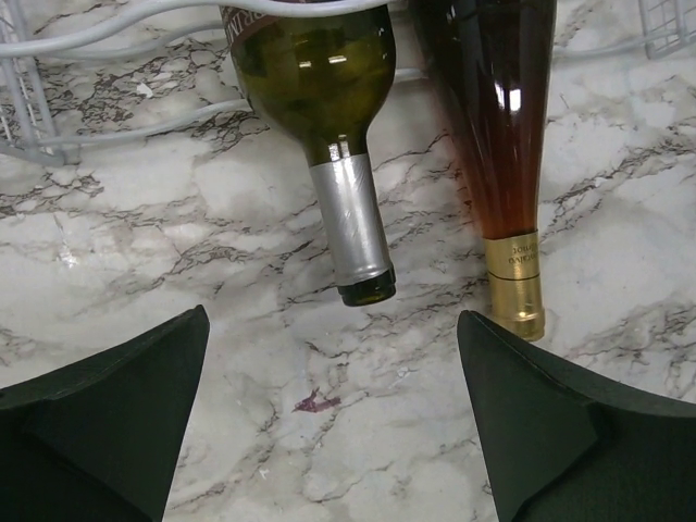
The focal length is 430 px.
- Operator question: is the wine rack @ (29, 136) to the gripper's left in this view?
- Yes.
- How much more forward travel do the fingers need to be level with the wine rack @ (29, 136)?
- About 11 centimeters.
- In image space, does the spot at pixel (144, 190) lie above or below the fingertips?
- Above.
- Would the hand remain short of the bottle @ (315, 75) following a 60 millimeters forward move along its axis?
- Yes.
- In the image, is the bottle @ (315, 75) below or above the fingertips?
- Above.
